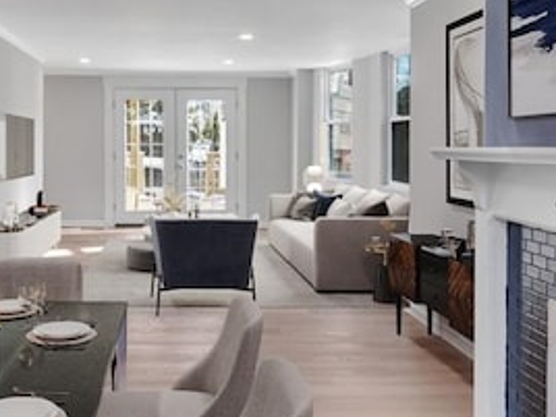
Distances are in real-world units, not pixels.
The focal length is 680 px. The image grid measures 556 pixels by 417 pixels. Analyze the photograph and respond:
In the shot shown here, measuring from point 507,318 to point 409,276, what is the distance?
6.94ft

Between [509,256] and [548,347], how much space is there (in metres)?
0.37

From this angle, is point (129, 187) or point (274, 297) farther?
point (129, 187)

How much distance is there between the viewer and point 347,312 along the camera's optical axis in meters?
5.67

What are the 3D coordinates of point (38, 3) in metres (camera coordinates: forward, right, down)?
(5.16, -1.91, -1.64)

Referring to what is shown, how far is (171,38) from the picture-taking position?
23.1 feet

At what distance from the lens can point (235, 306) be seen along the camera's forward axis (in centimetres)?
234

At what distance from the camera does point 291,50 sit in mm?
8196

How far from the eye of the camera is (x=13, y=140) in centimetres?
708

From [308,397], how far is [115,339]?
1007mm

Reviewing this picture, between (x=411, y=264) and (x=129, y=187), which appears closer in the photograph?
(x=411, y=264)

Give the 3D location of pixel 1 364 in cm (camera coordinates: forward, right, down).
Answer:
(194, -81, 45)

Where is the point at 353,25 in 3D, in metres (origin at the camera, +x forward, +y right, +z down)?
(6.56, 0.70, -1.74)

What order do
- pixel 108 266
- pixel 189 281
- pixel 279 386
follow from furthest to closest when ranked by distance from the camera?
pixel 108 266 → pixel 189 281 → pixel 279 386

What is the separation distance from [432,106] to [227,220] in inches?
69.9

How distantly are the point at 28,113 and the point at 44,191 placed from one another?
242 centimetres

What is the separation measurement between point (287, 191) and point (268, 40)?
3842 mm

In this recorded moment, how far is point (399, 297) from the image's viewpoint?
5.04 metres

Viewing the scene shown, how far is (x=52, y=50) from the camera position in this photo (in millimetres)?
7948

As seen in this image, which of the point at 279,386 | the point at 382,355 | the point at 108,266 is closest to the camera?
the point at 279,386

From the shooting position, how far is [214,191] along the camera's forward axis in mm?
10738

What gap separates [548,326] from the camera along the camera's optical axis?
8.02 ft

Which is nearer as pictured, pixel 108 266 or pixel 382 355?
pixel 382 355
